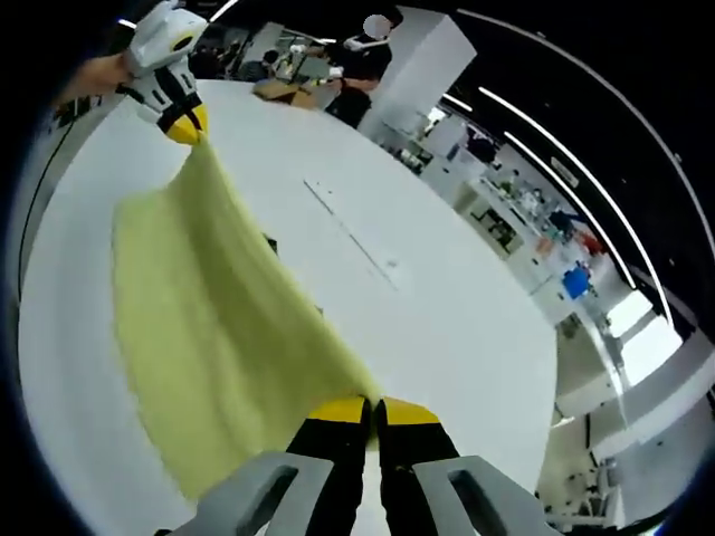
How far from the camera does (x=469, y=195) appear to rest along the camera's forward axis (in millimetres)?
2356

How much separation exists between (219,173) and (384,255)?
28.8cm

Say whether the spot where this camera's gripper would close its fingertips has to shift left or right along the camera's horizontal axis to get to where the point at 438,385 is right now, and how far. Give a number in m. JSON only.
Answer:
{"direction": "right", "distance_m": 0.077}

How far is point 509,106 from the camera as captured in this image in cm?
309.8

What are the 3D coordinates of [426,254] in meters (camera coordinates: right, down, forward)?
(0.118, -0.068, 0.481)

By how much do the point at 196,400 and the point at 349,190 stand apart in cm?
48.4

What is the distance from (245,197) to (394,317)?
0.969 feet

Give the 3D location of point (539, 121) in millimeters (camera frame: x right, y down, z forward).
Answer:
(3317, -3242, 2860)

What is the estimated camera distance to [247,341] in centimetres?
16.0

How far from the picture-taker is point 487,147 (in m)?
3.216

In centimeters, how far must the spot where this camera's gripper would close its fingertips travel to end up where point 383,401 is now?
2.9

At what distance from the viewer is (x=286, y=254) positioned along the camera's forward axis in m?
0.291

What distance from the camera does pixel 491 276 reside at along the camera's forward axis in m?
0.608

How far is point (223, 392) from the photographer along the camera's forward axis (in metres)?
0.148

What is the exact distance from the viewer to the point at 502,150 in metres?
4.611

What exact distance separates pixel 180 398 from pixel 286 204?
1.051 feet

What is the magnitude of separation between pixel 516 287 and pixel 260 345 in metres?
0.775

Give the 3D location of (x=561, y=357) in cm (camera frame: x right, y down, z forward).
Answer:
(242.8, 90.5, 216.9)

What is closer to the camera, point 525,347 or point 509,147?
point 525,347

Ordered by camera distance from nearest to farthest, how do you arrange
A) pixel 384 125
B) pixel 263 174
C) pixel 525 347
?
pixel 263 174, pixel 525 347, pixel 384 125

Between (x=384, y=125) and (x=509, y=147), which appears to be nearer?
(x=384, y=125)

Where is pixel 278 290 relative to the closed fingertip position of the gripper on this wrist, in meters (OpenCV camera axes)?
(-0.068, -0.053, 0.013)

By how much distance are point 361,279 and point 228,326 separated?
0.198m

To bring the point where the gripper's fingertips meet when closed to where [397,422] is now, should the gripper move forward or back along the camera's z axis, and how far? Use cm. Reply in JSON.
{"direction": "back", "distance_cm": 4.9}

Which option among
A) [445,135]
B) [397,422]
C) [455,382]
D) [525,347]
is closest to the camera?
[397,422]

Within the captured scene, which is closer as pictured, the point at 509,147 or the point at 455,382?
the point at 455,382

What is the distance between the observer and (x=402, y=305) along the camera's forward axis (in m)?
0.341
